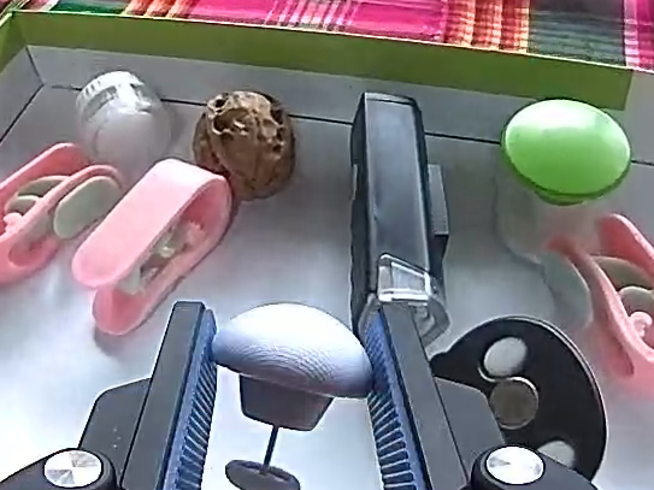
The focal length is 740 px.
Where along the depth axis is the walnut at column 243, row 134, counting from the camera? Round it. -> Roughly 20cm.
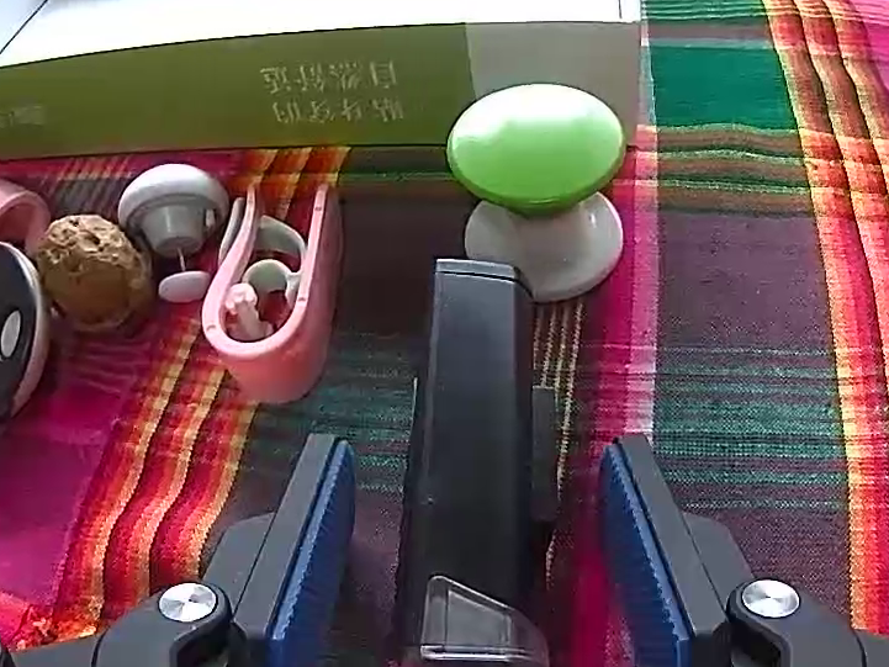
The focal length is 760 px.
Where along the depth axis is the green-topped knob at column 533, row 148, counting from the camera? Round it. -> Roughly 14cm.
